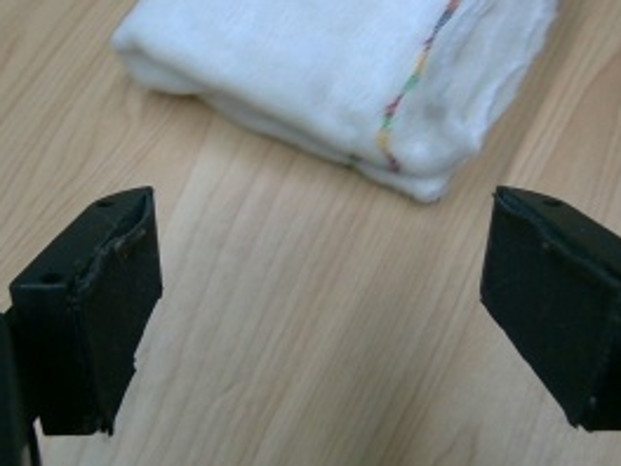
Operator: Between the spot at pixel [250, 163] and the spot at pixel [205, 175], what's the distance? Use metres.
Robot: about 0.016 m
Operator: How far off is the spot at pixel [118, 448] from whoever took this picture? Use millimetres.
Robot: about 143 mm
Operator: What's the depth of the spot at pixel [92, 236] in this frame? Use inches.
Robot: about 3.2 in
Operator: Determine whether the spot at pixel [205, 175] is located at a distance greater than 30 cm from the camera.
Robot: no
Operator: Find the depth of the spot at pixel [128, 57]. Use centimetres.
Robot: about 18.6 cm
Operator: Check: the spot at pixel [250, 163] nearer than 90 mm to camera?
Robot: no
